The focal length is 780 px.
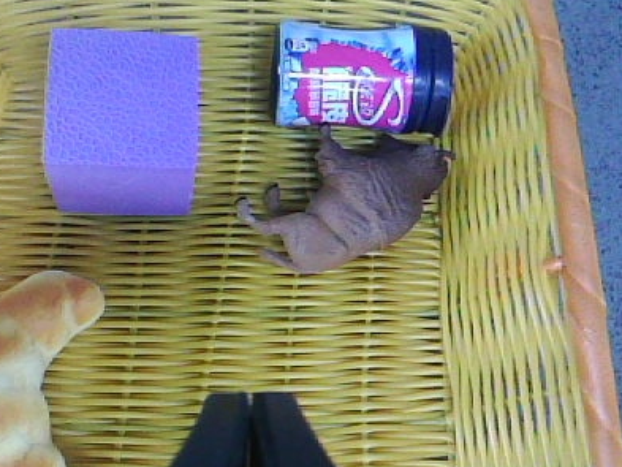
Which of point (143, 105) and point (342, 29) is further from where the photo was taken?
point (342, 29)

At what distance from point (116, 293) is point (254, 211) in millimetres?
74

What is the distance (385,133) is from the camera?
1.210 ft

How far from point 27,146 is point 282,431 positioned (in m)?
0.298

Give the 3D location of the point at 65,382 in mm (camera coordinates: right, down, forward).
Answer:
(-104, 63, 322)

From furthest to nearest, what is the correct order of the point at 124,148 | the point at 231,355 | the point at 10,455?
1. the point at 231,355
2. the point at 124,148
3. the point at 10,455

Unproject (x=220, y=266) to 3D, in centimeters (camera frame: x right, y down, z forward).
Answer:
(-4.1, 1.5, 35.0)

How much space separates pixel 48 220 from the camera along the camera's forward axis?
1.137 ft

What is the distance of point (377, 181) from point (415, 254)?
0.139 ft

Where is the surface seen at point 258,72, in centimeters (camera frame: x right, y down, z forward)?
(-2.6, -7.9, 38.3)

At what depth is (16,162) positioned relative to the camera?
1.166ft

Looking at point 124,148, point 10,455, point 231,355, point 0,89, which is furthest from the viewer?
point 0,89

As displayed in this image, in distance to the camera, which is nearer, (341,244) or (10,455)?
(10,455)

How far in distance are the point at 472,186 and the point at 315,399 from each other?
0.120 metres

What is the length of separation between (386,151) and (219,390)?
13.1 centimetres

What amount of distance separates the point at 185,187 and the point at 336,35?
97 millimetres

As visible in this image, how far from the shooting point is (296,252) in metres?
0.340

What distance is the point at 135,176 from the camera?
12.16 inches

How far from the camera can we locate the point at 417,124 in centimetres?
36.1

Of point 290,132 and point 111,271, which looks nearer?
point 111,271

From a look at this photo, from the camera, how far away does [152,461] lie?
316 millimetres

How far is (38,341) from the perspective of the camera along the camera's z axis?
0.300 m

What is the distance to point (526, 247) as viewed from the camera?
1.070 ft
